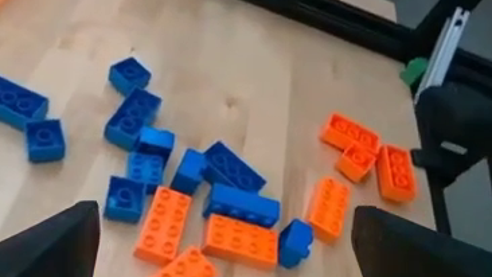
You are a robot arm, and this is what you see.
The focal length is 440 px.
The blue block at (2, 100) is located 34.6 centimeters from the end effector's fingertips.
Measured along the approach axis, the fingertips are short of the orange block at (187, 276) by 19.5 centimeters.
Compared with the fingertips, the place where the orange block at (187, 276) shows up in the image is lower.
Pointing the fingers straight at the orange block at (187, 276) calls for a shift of 1.0 centimeters left and 15.4 centimeters down.
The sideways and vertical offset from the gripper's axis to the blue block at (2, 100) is 18.0 centimeters left and 3.4 centimeters down.
